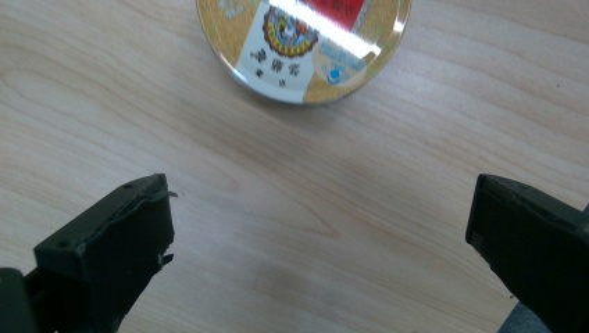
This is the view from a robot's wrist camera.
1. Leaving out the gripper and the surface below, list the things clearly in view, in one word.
Tin
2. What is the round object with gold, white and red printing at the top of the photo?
It is a round tin with a printed lid.
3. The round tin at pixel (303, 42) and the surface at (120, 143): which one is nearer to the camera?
round tin at pixel (303, 42)
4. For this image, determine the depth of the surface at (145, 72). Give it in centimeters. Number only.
12.1
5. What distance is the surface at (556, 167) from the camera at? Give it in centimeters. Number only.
13.6
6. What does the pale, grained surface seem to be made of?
Wood or wood-effect laminate
